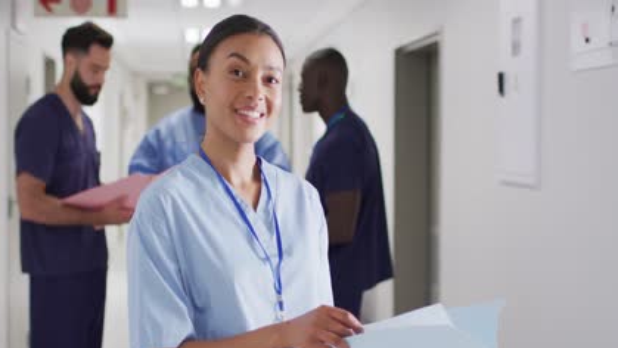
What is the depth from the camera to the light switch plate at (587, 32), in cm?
214.8
